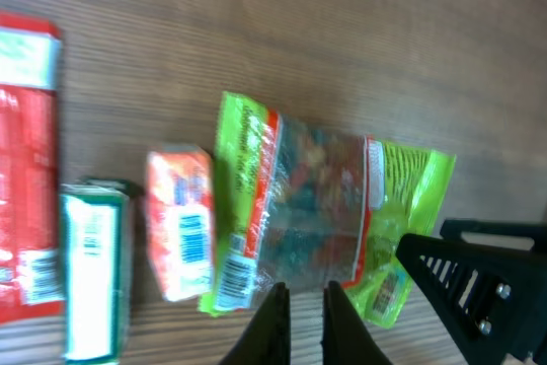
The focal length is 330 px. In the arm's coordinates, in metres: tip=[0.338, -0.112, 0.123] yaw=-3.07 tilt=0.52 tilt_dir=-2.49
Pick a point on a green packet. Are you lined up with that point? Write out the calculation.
Green packet: at (324, 192)
Spot straight below the gripper: (219, 203)
Gap right in the image ~ 0.065 m
Gap up in the image ~ 0.006 m
Image right, in the arm's axes = (cos(yaw), sin(yaw)) = (cos(-3.07), sin(-3.07)) = (-0.997, -0.072)
Image up, in the arm's axes = (-sin(yaw), cos(yaw)) = (0.072, -0.997)
Move = gap right * image right + gap up * image up = 0.065 * (-0.997, -0.072) + 0.006 * (0.072, -0.997) = (-0.064, -0.011) m
Target = tip + move = (0.338, -0.112) + (-0.064, -0.011) = (0.274, -0.123) m
Distance to move = sqrt((-0.064)**2 + (-0.011)**2) = 0.065 m
Lined up (within 0.02 m)? 0.065 >= 0.02, so no
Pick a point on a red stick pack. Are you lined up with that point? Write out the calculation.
Red stick pack: at (22, 295)
Spot straight below the gripper: (219, 203)
Gap right in the image ~ -0.103 m
Gap up in the image ~ -0.041 m
Image right, in the arm's axes = (cos(yaw), sin(yaw)) = (cos(-3.07), sin(-3.07)) = (-0.997, -0.072)
Image up, in the arm's axes = (-sin(yaw), cos(yaw)) = (0.072, -0.997)
Move = gap right * image right + gap up * image up = -0.103 * (-0.997, -0.072) + (-0.041) * (0.072, -0.997) = (0.100, 0.048) m
Target = tip + move = (0.338, -0.112) + (0.100, 0.048) = (0.438, -0.064) m
Distance to move = sqrt(0.100**2 + 0.048**2) = 0.111 m
Lined up (within 0.02 m)? 0.111 >= 0.02, so no
